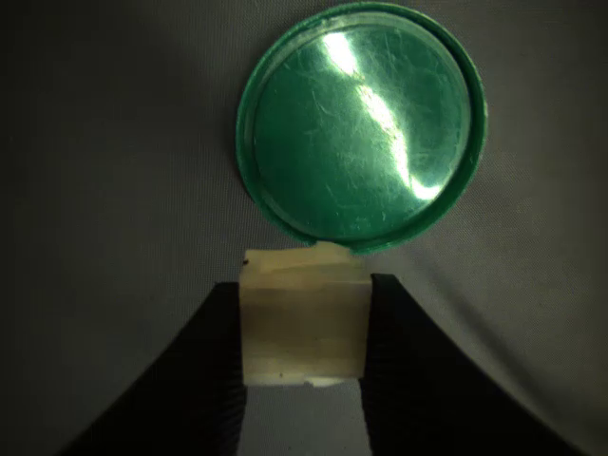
[request] Pick the farther one: the point at (510, 328) or the point at (129, 164).
[reply] the point at (510, 328)
[request] How far off is the point at (3, 101) from whoever took this picture? (Unit: centimeters) Roughly is fine.
[reply] Around 18 cm.
[request] i need the depth for the point at (522, 272)
(Unit: centimeters) Roughly is fine.
[reply] The camera is 21 cm from the point at (522, 272).
[request] Length of the straight line joining the point at (444, 17) and the point at (129, 164)? (Unit: centimeters) Roughly is fine.
[reply] It comes to 11 cm.
[request] Looking at this photo, what's the depth of the point at (171, 157)? (Unit: centimeters) Roughly is fine.
[reply] Its depth is about 19 cm.
